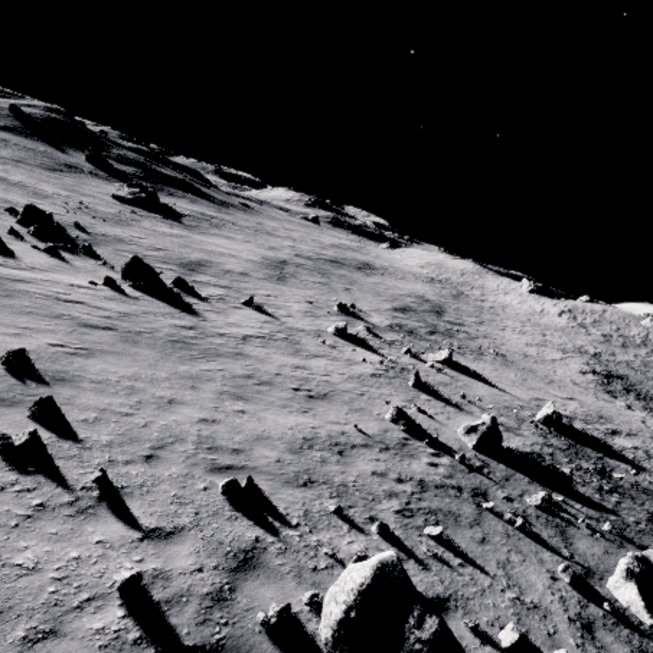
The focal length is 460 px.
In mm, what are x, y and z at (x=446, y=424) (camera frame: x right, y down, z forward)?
(4556, 3656, 17250)

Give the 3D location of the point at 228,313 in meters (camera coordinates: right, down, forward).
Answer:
(-4.70, -0.69, 23.34)

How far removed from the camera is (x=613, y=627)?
8.47m

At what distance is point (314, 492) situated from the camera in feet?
30.1

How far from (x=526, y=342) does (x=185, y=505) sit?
46.8 meters

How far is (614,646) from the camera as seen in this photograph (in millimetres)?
7904

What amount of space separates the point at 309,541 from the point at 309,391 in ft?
26.2

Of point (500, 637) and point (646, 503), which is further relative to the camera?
point (646, 503)

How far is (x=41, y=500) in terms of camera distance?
248 inches

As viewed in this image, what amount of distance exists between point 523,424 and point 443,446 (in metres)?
7.79

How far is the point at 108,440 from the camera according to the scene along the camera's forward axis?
27.4 ft

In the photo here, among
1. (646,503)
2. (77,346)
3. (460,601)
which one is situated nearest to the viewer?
(460,601)

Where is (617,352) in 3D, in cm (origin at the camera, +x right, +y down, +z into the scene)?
(3743, 336, 5597)

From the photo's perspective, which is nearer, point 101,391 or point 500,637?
point 500,637

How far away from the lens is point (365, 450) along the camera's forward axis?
12.3 meters

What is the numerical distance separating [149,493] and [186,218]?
5967cm

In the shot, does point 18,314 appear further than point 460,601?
Yes

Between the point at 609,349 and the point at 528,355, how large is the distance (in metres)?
23.3

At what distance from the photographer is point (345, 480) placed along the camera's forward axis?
10.2 metres

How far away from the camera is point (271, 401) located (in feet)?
44.0

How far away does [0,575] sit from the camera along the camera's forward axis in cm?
506

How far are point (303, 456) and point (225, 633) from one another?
211 inches

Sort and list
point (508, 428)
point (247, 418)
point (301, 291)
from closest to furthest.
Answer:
1. point (247, 418)
2. point (508, 428)
3. point (301, 291)
